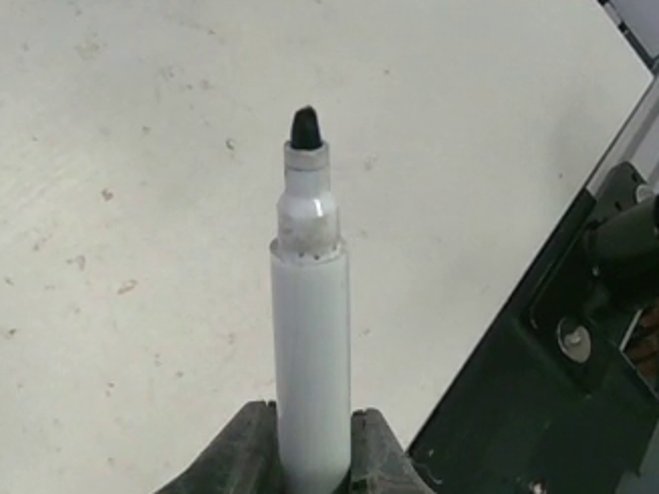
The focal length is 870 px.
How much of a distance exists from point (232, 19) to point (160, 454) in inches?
9.68

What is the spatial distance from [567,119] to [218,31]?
28.5cm

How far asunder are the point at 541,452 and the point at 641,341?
144 mm

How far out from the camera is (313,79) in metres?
0.509

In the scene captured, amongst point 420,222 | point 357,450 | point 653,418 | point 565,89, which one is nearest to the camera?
point 357,450

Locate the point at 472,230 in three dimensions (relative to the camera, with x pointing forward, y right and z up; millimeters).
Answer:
(540, 89, 9)

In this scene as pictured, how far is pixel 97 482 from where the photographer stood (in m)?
0.350

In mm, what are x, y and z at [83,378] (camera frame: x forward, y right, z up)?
(364, -103, -55)

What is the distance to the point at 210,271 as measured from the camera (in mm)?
420

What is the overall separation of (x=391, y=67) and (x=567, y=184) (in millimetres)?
157

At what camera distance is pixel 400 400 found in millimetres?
456

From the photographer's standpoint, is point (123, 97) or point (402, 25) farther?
point (402, 25)

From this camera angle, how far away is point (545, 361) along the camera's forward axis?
52.7 centimetres

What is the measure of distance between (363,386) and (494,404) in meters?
0.091

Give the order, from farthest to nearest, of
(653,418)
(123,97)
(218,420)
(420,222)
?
(653,418)
(420,222)
(123,97)
(218,420)

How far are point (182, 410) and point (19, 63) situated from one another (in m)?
0.174

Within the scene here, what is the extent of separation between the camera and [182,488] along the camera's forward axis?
0.331 ft

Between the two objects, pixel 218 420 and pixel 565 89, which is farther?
pixel 565 89

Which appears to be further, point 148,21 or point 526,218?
point 526,218

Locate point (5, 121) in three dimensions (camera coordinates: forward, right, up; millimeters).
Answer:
(391, -142, 54)

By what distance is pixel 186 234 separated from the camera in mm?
421

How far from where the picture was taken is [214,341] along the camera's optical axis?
40.7cm

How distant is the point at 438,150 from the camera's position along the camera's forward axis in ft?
1.803
